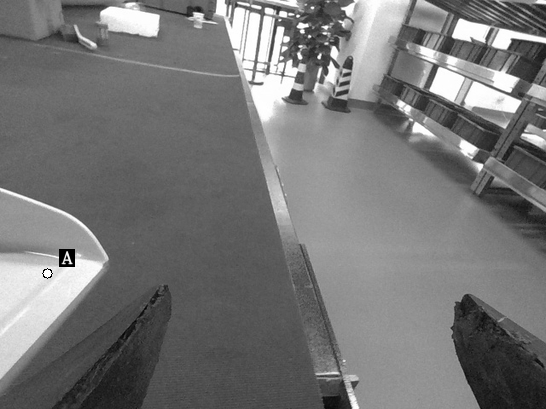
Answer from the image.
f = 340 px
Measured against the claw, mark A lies left.
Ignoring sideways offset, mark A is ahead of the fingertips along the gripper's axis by ninety-four millimetres.
